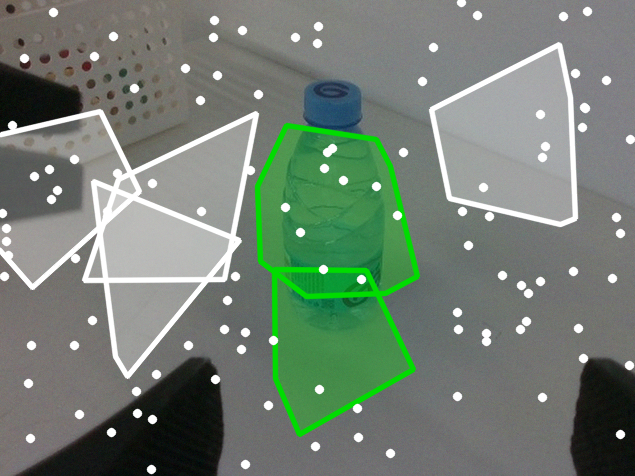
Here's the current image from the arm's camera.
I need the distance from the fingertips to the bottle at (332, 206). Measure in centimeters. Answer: 23 centimeters from the fingertips.
